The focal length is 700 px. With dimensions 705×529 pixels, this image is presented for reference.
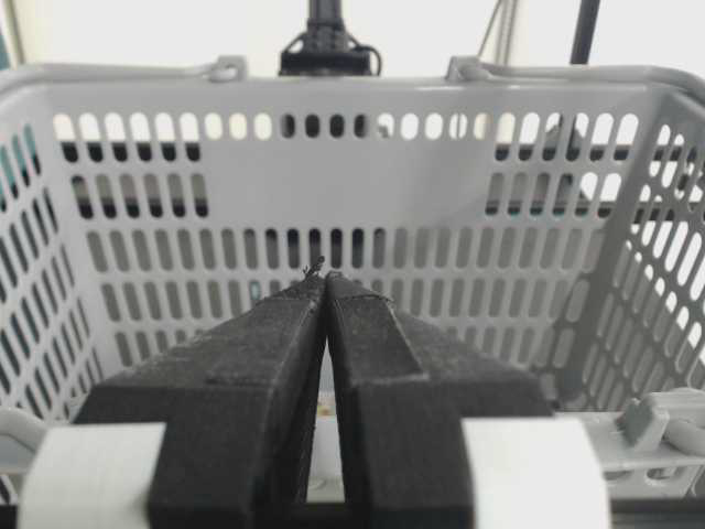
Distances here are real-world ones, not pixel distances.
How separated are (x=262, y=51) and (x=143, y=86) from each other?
0.747 m

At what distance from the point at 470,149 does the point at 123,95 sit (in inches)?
7.57

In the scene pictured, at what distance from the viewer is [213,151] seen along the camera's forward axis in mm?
394

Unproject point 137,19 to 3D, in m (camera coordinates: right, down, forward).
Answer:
(-0.306, -0.364, 1.056)

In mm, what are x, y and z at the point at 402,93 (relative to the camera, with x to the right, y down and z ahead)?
(33, -88, 370)

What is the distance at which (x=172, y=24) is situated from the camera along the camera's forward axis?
1058mm

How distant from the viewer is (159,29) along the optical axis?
3.486 feet

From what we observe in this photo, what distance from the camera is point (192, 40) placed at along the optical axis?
3.505ft

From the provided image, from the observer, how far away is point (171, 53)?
1080 mm

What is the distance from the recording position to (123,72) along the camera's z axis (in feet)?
1.196

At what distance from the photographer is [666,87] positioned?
37.3 cm

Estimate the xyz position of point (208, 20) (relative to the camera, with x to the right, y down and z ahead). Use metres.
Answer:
(-0.197, -0.360, 1.053)

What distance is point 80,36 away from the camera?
3.518 feet

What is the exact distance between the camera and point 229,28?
1058mm
